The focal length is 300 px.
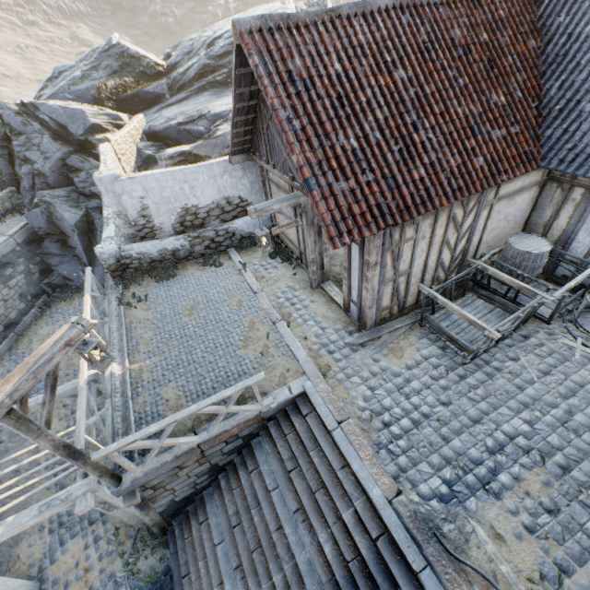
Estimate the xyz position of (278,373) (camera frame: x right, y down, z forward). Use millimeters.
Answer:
(-373, 1822, 6820)

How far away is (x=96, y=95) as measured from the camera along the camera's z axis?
1830 centimetres

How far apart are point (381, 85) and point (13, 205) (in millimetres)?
20747

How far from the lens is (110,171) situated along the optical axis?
896 centimetres

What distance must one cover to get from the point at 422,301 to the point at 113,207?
31.3ft

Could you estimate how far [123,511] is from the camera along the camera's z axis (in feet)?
21.7

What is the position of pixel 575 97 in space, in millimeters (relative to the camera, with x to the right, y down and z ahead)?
(5992, -4221, 6297)

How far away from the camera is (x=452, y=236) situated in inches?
266

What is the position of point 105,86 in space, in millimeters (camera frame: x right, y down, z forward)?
(-11971, -13194, 18641)

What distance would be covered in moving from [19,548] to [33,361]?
25.5 ft

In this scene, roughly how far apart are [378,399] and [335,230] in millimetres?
3578

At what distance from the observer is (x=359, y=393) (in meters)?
6.24

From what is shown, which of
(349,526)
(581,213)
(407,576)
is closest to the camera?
(407,576)

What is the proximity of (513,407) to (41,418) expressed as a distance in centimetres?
790

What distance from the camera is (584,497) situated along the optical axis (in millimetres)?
4555

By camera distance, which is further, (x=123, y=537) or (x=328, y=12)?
(x=123, y=537)

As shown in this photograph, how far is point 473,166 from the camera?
6020 millimetres

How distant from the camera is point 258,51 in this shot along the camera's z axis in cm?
520

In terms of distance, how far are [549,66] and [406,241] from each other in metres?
5.52

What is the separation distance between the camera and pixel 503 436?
5.31 metres

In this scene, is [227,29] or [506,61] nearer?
[506,61]

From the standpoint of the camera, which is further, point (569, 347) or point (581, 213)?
point (581, 213)

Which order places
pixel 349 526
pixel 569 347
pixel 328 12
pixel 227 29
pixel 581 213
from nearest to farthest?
pixel 349 526 < pixel 328 12 < pixel 569 347 < pixel 581 213 < pixel 227 29
